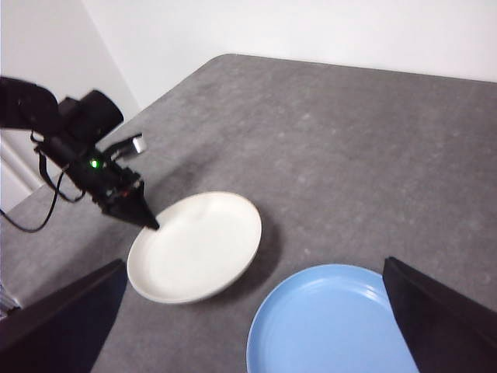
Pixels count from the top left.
Operator: Would the blue plate at 327,320 get closer to the centre if the camera's view shifted right?
Robot: yes
Operator: Pulling the blue plate at 327,320 toward the side edge of the photo it's farthest from: right or left?
Robot: left
